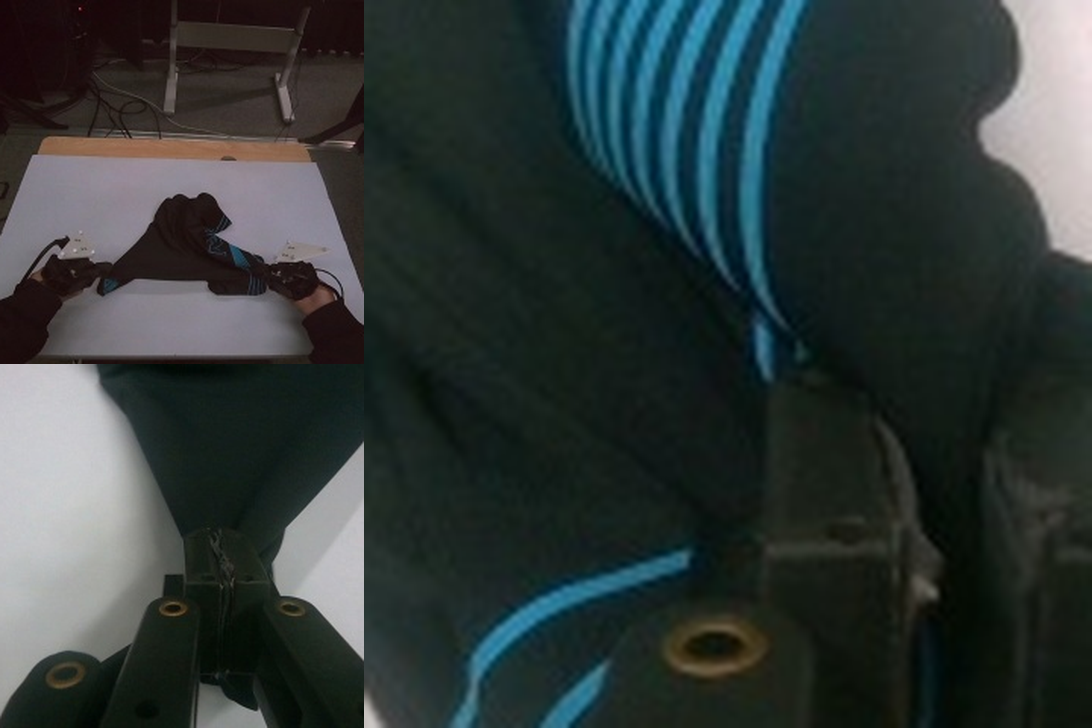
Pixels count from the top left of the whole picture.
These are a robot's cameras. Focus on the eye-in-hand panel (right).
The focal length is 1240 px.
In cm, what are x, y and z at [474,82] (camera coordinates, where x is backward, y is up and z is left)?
(-12.4, 2.8, 2.5)

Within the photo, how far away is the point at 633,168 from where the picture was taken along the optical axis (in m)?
0.10

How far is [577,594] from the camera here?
0.11 meters

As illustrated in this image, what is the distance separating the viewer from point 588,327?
0.389 feet

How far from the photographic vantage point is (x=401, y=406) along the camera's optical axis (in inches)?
4.88

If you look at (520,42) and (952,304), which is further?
(520,42)

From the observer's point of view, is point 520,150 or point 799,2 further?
point 520,150

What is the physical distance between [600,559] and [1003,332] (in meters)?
0.04

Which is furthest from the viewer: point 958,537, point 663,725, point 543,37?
point 543,37

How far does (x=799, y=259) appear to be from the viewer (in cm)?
9.5

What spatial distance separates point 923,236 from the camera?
0.312 ft

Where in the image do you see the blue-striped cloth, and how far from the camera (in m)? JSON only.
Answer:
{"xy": [787, 25], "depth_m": 0.096}

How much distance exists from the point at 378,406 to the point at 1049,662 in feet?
0.25

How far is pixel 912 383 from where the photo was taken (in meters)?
0.09

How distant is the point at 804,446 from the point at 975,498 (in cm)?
1.3

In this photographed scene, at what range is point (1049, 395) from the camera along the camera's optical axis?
0.305 ft

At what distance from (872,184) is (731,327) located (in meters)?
0.03

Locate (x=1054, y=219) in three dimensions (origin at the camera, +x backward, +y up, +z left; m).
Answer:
(-0.161, 0.019, -0.043)
